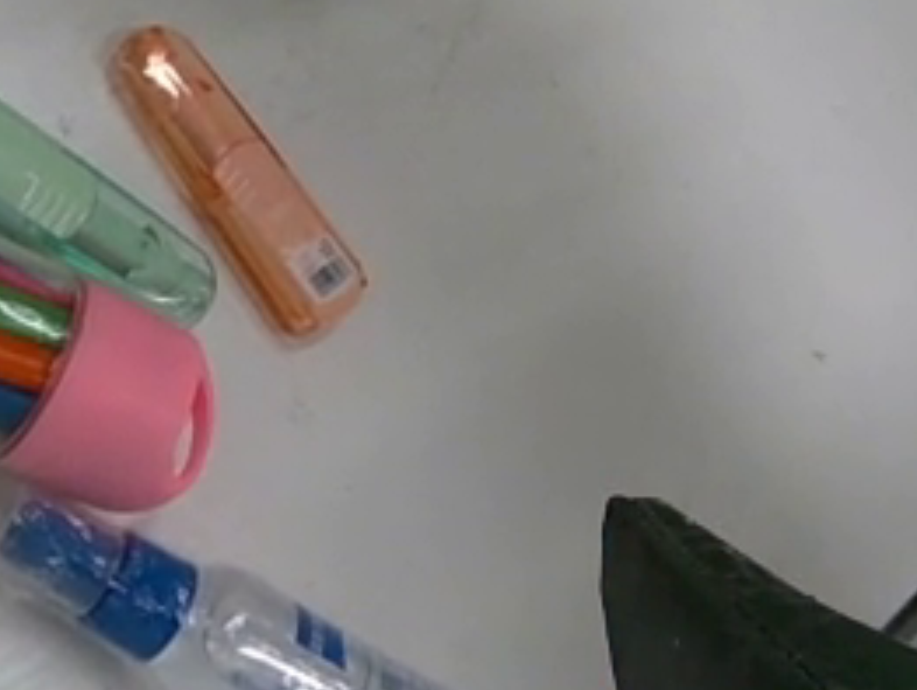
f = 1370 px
Q1. If the orange pen seen at x=239, y=187 stays put, which way does the green pen seen at x=5, y=306 go to reach it, right or left?
A1. Right

Q2. Would you say the orange pen seen at x=239, y=187 is wider than 62 mm?
A2. No

Q3. vertically in the picture, does the green pen seen at x=5, y=306 go down or up to reach the orange pen seen at x=239, y=187?
A3. Up

